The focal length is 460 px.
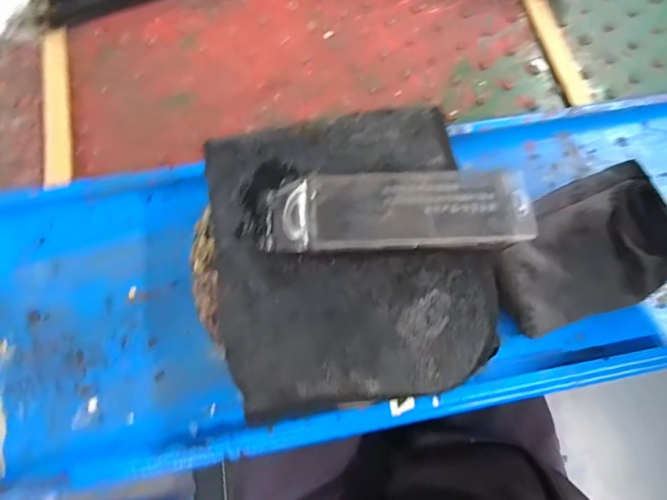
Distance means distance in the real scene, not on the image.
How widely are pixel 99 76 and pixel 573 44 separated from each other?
16.79 inches

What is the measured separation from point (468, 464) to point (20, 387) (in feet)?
1.344

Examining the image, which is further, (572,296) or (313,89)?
(313,89)

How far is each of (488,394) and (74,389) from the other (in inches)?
10.50

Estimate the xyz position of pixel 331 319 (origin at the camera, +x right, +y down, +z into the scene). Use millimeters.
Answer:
(-1, 37, 246)

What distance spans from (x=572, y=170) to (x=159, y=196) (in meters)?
0.323

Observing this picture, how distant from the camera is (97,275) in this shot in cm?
32.9

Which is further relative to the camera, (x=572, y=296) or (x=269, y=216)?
(x=572, y=296)

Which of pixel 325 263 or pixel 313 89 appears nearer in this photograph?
pixel 325 263

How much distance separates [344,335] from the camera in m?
0.242

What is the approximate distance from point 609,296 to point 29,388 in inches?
15.24

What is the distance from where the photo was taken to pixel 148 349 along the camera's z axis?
313 millimetres

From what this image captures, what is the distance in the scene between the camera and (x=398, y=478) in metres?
0.472

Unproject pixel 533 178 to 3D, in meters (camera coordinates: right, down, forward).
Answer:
(0.156, -0.056, 0.358)

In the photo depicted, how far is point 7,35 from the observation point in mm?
405

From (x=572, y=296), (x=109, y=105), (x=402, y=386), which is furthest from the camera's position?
(x=109, y=105)

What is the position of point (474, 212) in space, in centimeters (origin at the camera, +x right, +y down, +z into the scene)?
(7.9, -2.1, 25.4)

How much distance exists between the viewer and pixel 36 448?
0.286 meters

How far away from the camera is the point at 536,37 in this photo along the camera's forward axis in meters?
0.426

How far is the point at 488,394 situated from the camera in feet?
0.963

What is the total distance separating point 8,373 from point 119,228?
11.6 cm

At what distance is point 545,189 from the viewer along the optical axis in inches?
13.94

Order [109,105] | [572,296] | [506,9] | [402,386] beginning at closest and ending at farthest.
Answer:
1. [402,386]
2. [572,296]
3. [109,105]
4. [506,9]
